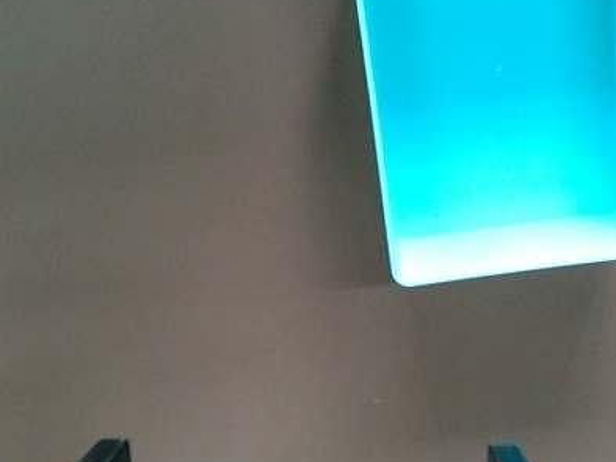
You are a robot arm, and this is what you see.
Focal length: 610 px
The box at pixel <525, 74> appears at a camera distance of 0.543 meters.
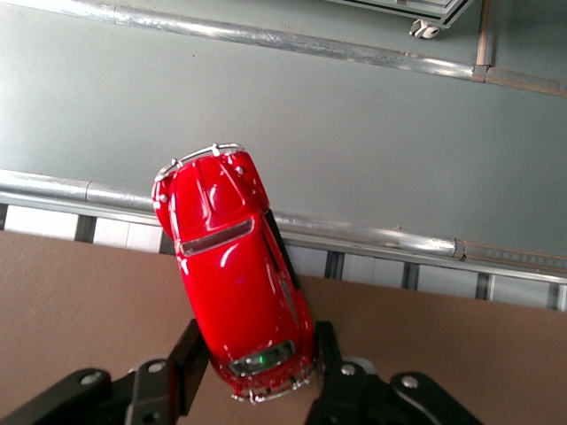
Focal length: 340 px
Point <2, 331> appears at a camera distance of 0.153 meters.
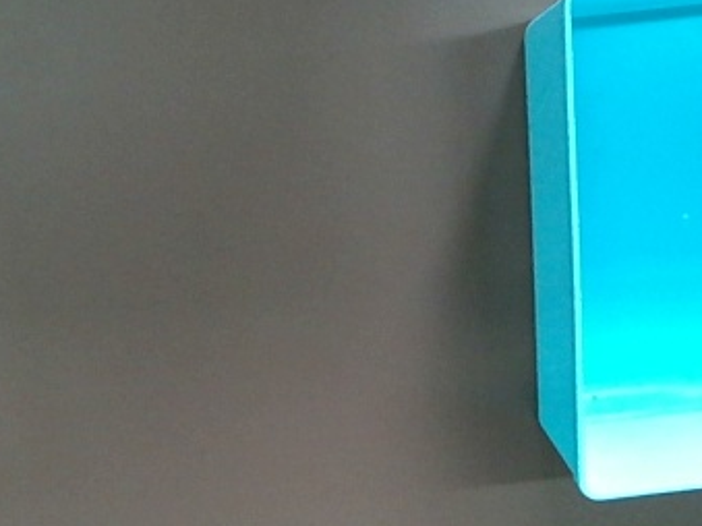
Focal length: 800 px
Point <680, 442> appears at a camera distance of 0.596 meters.
